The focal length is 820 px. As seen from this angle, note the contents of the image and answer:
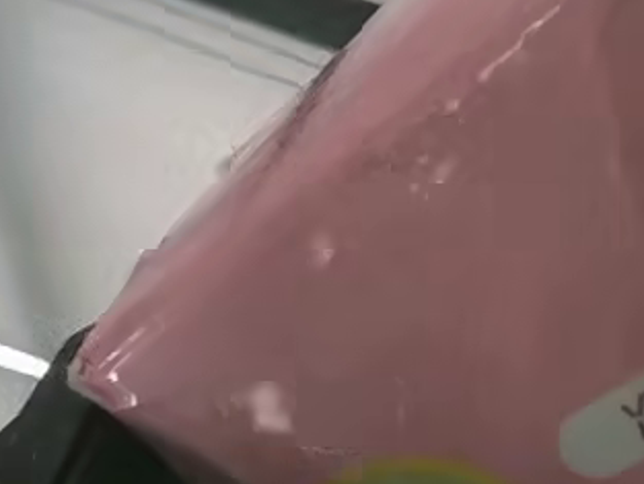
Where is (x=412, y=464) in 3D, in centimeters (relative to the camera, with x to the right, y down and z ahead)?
(0.7, 1.6, 6.0)

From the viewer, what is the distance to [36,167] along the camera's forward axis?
913 mm

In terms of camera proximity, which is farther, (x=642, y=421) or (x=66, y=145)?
(x=66, y=145)

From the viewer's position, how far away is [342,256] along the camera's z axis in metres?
0.06

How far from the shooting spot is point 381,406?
60mm

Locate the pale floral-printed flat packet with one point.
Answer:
(529, 342)

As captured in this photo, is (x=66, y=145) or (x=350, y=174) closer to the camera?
(x=350, y=174)

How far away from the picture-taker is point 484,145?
55 mm

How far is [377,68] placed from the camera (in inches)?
2.50

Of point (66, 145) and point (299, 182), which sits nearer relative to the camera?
point (299, 182)

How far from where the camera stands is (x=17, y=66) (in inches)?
33.58

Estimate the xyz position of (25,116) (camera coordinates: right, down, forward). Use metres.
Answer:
(-0.301, -0.130, 0.879)

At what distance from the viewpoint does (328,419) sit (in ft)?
0.20

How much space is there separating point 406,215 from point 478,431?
0.02 metres

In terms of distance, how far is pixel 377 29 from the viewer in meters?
0.07

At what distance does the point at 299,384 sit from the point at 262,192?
0.01 m
